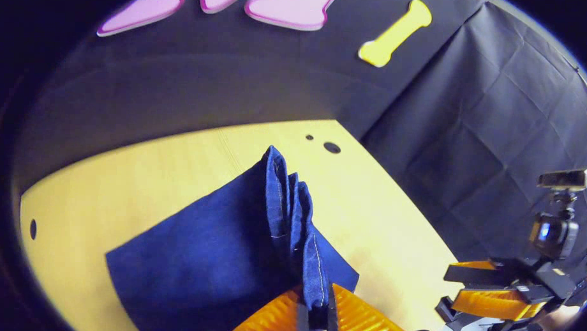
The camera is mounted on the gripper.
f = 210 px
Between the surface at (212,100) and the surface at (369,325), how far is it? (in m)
0.409 m
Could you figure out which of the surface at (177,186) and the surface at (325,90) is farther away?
the surface at (325,90)
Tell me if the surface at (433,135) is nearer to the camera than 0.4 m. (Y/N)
N
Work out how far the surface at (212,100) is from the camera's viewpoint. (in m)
0.346 m
